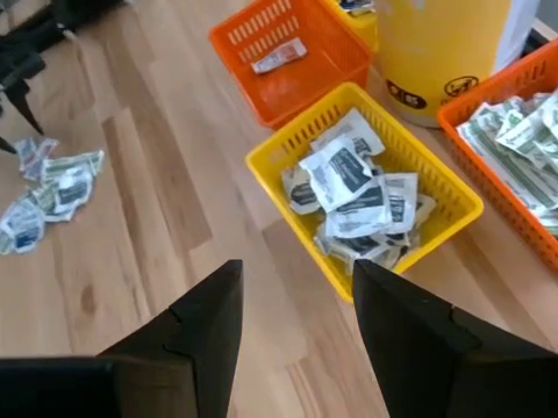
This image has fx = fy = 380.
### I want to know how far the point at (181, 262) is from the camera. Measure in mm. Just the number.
373

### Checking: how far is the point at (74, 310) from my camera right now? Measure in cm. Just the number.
39.0

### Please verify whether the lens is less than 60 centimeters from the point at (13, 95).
yes

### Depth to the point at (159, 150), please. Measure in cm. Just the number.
43.8

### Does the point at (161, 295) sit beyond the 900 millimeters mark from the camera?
no

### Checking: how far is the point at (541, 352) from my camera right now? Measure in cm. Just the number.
5.9

